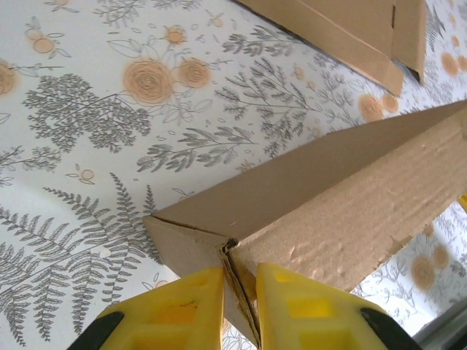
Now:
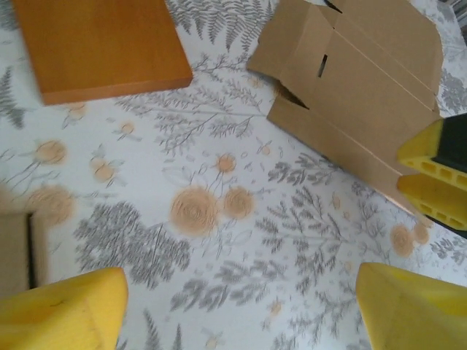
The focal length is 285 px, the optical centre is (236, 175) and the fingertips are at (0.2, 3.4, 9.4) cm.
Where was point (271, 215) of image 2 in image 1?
[231, 85]
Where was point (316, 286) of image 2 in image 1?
[285, 150]
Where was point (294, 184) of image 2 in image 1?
[252, 56]
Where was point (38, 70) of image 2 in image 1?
out of view
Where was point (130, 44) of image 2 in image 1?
out of view
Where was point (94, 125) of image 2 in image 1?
out of view
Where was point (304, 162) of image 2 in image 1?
[261, 35]
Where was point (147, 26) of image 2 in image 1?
out of view
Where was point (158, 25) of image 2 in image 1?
out of view
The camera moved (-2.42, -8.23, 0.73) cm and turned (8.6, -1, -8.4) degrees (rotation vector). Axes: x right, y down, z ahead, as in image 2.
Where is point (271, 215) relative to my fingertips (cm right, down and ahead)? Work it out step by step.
Same point in image 1: (231, 85)
Lens distortion: small
Without the rotation = (231, 85) rotated by (-8.6, 1, 8.4) degrees = (246, 131)
Parallax in y = 131 - 215 = -84 px
Pixels from centre = 131 - 175 = -44 px
Depth = (focal length * move down - pixels from centre * move ahead) / parallax = (285 * (-8.23) - (-44) * 0.73) / (-84) = (-2345.55 - (-32.12)) / (-84) = -2313.43 / (-84) = 27.5 cm
Right of the camera = (x - centre x) * depth / focal length = (271 - 236) * 27.5 / 285 = 3.4 cm
Down from the camera = (y - centre y) * depth / focal length = (215 - 175) * 27.5 / 285 = 3.9 cm
Offset = (right, down, depth) - fingertips = (3.4, 3.9, 27.5) - (0.2, 3.4, 9.4) = (3.2, 0.5, 18.1) cm
Between the fingers? no
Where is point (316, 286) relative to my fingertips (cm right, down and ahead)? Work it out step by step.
Same point in image 1: (285, 150)
Lens distortion: small
Without the rotation = (285, 150) rotated by (-8.6, 1, 8.4) degrees = (290, 201)
Parallax in y = 201 - 286 = -85 px
Pixels from centre = 201 - 175 = 26 px
Depth = (focal length * move down - pixels from centre * move ahead) / parallax = (285 * (-8.23) - 26 * 0.73) / (-85) = (-2345.55 - 18.98) / (-85) = -2364.53 / (-85) = 27.8 cm
Right of the camera = (x - centre x) * depth / focal length = (316 - 236) * 27.8 / 285 = 7.8 cm
Down from the camera = (y - centre y) * depth / focal length = (286 - 175) * 27.8 / 285 = 10.8 cm
Offset = (right, down, depth) - fingertips = (7.8, 10.8, 27.8) - (0.2, 3.4, 9.4) = (7.6, 7.4, 18.4) cm
Between the fingers? no
